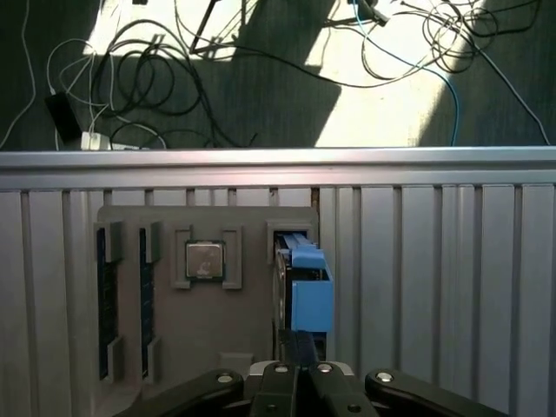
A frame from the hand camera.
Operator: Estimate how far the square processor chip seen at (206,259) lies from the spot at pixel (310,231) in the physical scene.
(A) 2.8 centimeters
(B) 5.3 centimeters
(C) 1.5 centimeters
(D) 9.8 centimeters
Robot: (D)
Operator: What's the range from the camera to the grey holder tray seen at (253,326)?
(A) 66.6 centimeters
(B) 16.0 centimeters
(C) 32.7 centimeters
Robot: (C)
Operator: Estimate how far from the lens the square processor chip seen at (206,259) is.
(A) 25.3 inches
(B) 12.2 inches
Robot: (B)
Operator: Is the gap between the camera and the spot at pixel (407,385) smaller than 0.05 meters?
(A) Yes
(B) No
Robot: (B)
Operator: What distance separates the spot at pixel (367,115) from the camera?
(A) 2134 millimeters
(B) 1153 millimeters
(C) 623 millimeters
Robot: (B)
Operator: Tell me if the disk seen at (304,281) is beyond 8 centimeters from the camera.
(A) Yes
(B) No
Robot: (A)
